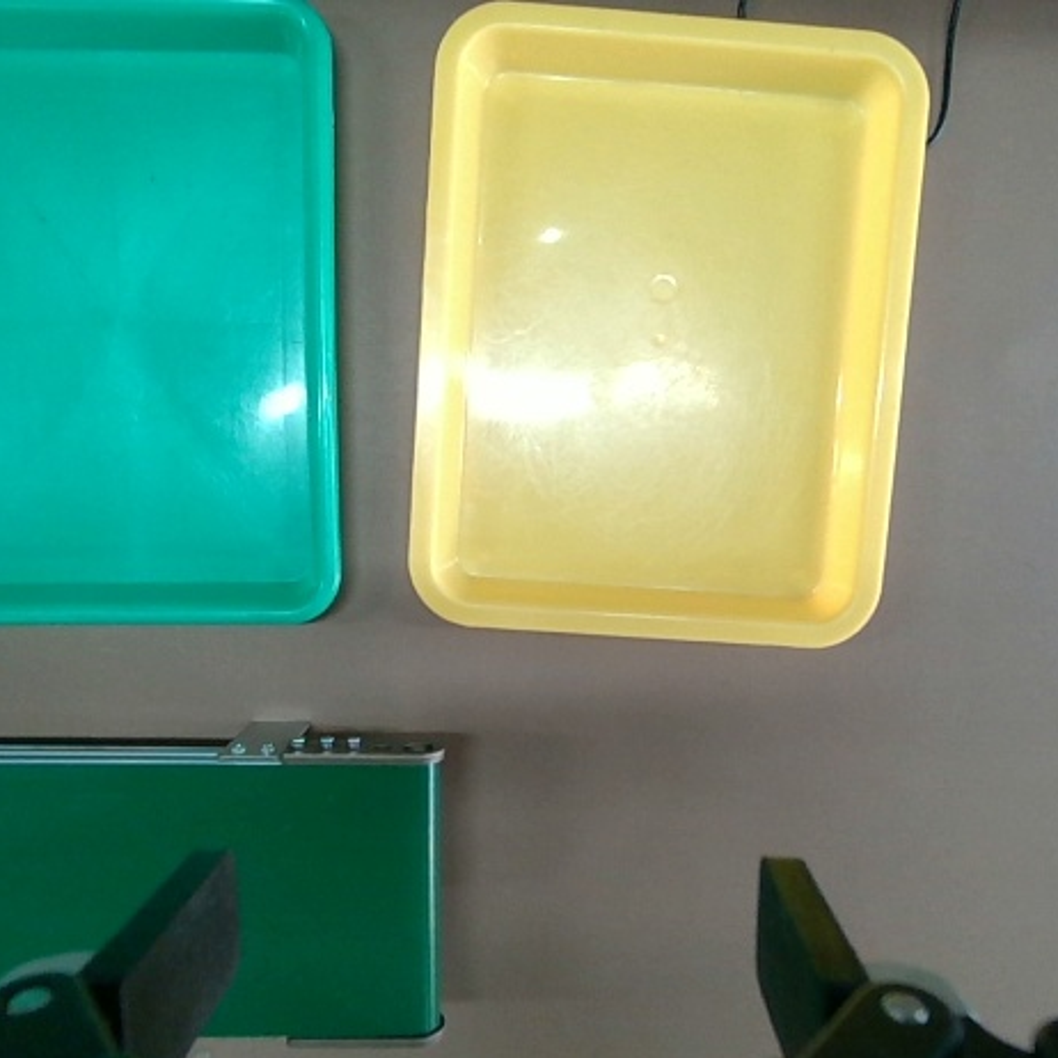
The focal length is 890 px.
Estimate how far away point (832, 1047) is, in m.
0.097
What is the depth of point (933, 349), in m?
0.513
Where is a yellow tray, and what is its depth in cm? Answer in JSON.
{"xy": [642, 621], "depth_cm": 49.9}
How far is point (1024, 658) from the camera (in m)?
0.533
